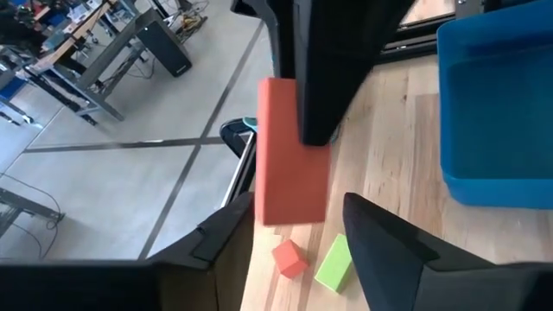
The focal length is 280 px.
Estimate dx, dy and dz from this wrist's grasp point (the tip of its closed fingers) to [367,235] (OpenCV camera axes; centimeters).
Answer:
(1.7, 0.4, -2.6)

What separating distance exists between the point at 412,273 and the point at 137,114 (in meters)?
3.348

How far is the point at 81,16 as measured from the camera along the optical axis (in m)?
2.983

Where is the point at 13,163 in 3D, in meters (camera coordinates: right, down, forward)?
(-3.620, 0.077, 3.785)

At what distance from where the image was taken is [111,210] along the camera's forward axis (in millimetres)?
2168

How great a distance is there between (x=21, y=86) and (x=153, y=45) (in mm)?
3597

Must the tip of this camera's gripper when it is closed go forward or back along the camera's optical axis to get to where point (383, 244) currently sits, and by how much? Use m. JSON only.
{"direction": "back", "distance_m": 0.034}

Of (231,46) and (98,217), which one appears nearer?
(98,217)

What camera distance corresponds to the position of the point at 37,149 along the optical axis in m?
3.742

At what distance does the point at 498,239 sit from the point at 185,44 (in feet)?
12.946

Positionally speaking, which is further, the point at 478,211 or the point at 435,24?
the point at 435,24

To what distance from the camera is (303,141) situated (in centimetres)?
9.8

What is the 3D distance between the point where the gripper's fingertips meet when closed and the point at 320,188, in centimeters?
1.1

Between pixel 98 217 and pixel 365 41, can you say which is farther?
pixel 98 217

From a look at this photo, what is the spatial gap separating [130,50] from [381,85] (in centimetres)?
390.0

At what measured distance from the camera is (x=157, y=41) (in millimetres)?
2865

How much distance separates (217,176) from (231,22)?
7.614ft

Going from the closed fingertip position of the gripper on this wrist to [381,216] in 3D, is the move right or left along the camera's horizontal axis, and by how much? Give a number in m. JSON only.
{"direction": "right", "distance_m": 0.021}

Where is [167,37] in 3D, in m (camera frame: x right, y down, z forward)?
(-1.150, -1.248, 2.878)

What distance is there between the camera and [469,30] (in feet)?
1.223

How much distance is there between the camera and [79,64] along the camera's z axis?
300.7cm

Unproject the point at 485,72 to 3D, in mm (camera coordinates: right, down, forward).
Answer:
(282, -117, 378)

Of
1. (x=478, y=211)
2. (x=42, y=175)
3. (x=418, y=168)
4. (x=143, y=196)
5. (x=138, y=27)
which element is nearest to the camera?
(x=478, y=211)

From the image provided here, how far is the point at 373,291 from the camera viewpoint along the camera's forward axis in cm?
8.1

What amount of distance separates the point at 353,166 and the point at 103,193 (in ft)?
8.426

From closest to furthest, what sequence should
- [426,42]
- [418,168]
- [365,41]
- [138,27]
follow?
[365,41] < [418,168] < [426,42] < [138,27]

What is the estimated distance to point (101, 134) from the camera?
3.110 m
